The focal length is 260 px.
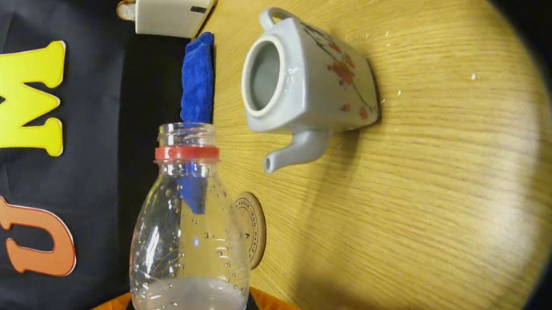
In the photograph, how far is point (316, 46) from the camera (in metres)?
0.117

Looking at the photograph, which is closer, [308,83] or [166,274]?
[166,274]

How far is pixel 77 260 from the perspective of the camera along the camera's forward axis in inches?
18.48

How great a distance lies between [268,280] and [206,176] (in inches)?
7.42

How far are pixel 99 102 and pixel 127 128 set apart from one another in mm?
103

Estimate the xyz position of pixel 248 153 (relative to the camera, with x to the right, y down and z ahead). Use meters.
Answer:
(-0.035, -0.002, 0.323)

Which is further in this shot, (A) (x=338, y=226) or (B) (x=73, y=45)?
(B) (x=73, y=45)

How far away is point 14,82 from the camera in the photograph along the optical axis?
0.355 metres

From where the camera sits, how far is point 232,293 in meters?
0.092

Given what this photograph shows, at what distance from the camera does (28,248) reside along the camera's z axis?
0.405 metres

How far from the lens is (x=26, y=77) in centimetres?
37.1

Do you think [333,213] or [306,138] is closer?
[306,138]

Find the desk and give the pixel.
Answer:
(425, 160)

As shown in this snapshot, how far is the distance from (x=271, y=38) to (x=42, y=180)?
2.146 ft

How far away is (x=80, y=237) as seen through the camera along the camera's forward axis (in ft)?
1.551

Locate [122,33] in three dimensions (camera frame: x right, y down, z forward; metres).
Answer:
(-0.341, -0.365, 0.484)

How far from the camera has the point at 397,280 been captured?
118 millimetres

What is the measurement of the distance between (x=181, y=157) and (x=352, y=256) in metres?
0.131
